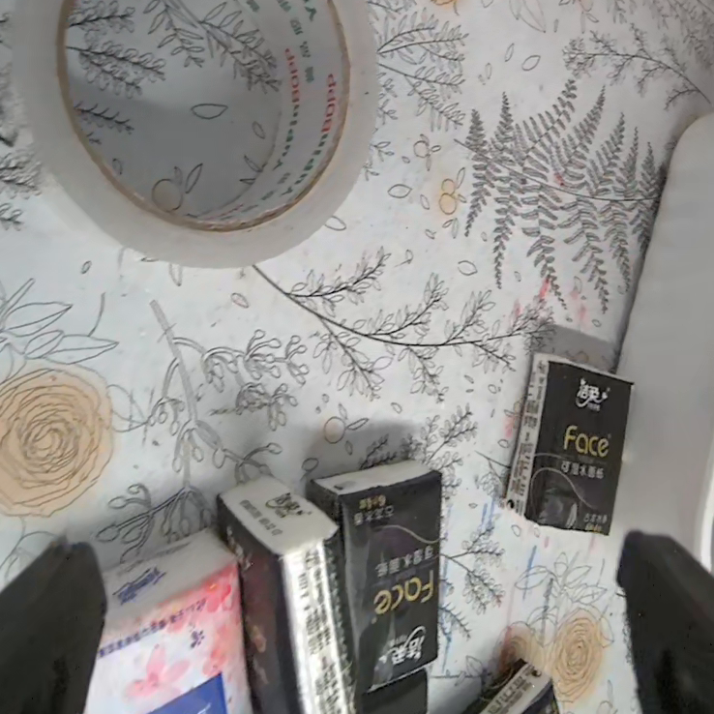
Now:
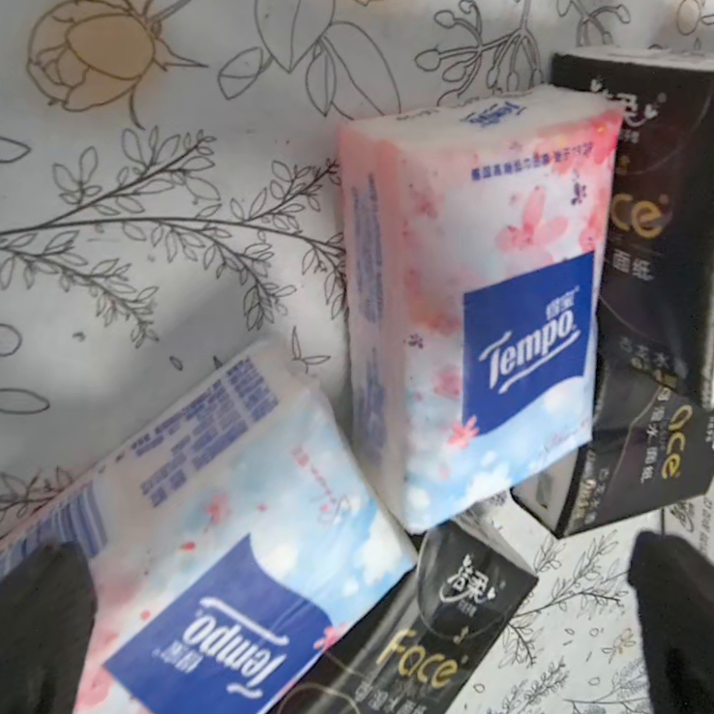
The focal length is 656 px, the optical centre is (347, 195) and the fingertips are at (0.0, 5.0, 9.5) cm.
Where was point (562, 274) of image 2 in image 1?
[191, 700]
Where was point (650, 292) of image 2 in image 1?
[271, 691]
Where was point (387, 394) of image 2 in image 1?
out of view
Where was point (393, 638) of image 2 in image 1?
out of view
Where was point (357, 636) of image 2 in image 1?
out of view
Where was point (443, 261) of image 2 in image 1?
out of view
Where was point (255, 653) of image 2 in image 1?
out of view
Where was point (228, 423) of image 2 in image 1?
out of view
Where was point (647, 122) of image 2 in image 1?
[248, 569]
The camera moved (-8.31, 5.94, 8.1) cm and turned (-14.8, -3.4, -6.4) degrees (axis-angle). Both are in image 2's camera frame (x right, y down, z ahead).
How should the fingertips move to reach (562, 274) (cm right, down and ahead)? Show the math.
Match in image 1: (191, 700)
Lens distortion: small
With the camera's turn undone = (191, 700) rotated by (14.8, 3.4, 6.4) degrees = (212, 452)
Parallax in x = 212 - 562 = -350 px
Pixels from centre = 212 - 347 = -135 px
Depth = (focal length * move right - pixels from centre * move ahead) / parallax = (656 * (-8.31) - (-135) * 8.1) / (-350) = (-5451.36 - (-1093.5)) / (-350) = -4357.86 / (-350) = 12.5 cm
Right of the camera = (x - centre x) * depth / focal length = (562 - 347) * 12.5 / 656 = 4.1 cm
Down from the camera = (y - centre y) * depth / focal length = (274 - 195) * 12.5 / 656 = 1.5 cm
Offset = (right, down, depth) - fingertips = (4.1, 1.5, 12.5) - (0.0, 5.0, 9.5) = (4.1, -3.5, 3.0) cm
If I closed now, would that point be between the fingertips? no
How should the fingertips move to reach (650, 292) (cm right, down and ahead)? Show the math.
Match in image 1: (271, 691)
Lens distortion: small
With the camera's turn undone = (271, 691) rotated by (14.8, 3.4, 6.4) degrees = (280, 455)
Parallax in x = 280 - 650 = -370 px
Pixels from centre = 280 - 347 = -67 px
Depth = (focal length * move right - pixels from centre * move ahead) / parallax = (656 * (-8.31) - (-67) * 8.1) / (-370) = (-5451.36 - (-542.7)) / (-370) = -4908.66 / (-370) = 13.3 cm
Right of the camera: about 6.1 cm
Down from the camera: about 1.8 cm
Offset = (right, down, depth) - fingertips = (6.1, 1.8, 13.3) - (0.0, 5.0, 9.5) = (6.1, -3.2, 3.8) cm
If I closed now, would that point be between the fingertips? no
